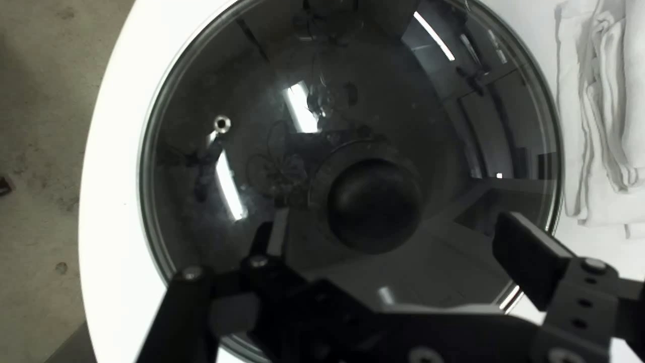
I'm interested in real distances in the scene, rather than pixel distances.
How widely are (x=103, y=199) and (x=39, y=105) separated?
3.136ft

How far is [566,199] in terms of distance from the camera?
13.90 inches

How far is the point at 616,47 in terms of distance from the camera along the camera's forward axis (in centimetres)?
28.6

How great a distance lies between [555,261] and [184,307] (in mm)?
117

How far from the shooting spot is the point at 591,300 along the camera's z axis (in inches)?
3.65

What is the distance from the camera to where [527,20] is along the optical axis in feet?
1.06

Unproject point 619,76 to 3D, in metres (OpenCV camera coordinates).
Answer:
(0.232, -0.084, 0.291)

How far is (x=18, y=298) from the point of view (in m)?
1.13

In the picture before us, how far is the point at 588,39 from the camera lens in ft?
1.00

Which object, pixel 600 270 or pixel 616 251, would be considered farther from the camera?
pixel 616 251

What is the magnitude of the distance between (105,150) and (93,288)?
133 mm

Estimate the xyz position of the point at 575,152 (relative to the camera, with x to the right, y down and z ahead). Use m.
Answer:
(0.229, -0.028, 0.338)

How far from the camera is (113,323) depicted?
0.36 m

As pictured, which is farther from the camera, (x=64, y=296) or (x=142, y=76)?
(x=64, y=296)

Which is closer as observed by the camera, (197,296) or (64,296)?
(197,296)

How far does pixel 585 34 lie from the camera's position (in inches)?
12.09

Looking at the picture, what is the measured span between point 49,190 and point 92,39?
454 millimetres
